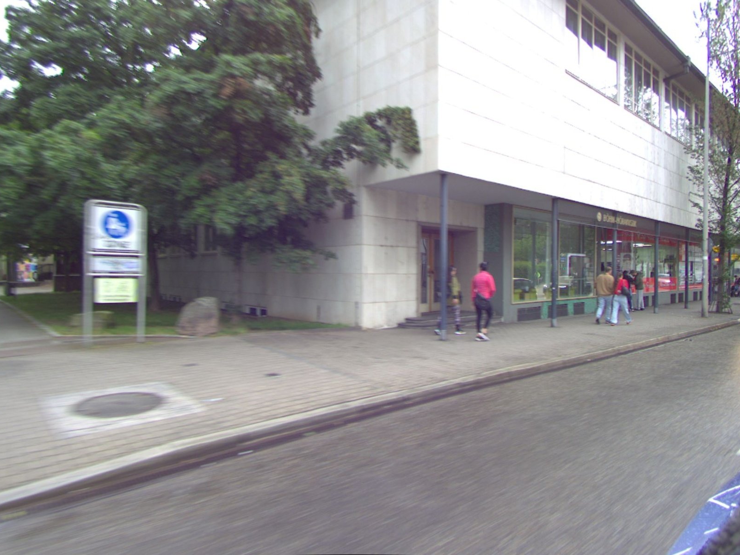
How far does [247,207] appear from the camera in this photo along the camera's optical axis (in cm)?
874

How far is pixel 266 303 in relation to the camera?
1502cm

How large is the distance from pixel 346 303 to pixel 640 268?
18.9 m

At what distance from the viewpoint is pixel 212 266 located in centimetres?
1817

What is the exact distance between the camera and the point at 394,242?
12.1 metres

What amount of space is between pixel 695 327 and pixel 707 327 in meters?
1.01

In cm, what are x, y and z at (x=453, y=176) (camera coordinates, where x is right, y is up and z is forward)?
(191, 221, 1057)

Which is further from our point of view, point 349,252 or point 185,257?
point 185,257

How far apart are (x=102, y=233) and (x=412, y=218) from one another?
7.57 metres

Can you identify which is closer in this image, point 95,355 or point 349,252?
point 95,355

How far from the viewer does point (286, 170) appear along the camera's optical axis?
350 inches

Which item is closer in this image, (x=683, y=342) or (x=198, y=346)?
(x=198, y=346)

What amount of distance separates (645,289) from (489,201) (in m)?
12.7

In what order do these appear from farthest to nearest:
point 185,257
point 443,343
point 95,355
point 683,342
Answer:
point 185,257
point 683,342
point 443,343
point 95,355

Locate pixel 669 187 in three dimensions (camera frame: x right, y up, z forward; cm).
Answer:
(1228, 356, 1925)

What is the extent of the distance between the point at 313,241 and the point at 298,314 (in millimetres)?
2214

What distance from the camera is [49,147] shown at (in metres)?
10.0

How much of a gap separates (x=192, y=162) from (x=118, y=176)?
12.3 feet

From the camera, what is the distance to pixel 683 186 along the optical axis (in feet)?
67.0

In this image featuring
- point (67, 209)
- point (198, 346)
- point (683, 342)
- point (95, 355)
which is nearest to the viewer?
point (95, 355)

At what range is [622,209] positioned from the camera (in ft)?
53.1

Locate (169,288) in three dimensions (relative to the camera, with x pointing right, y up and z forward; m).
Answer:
(-9.75, -0.54, 22.02)

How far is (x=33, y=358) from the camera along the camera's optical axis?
21.7 feet
